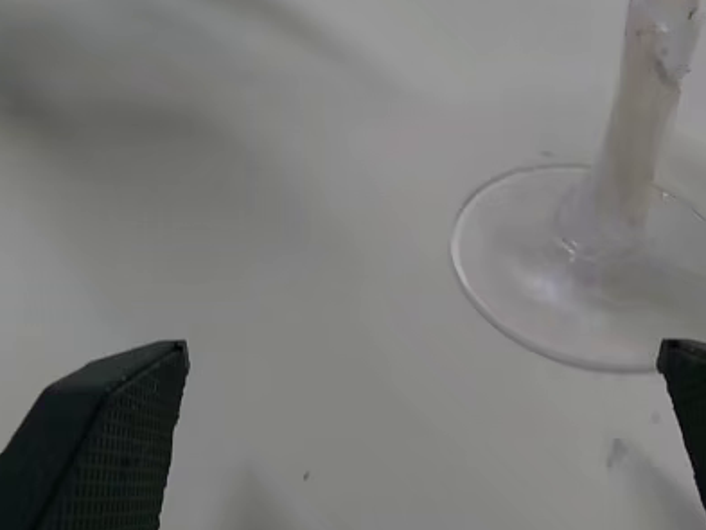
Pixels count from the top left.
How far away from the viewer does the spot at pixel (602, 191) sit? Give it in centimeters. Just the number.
17.2
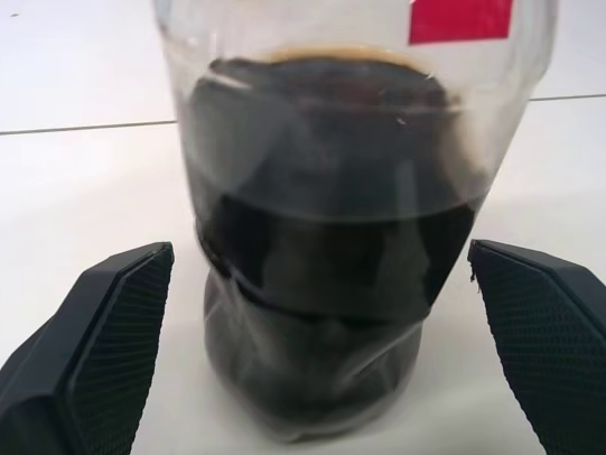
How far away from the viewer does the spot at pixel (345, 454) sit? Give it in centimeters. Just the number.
11.6
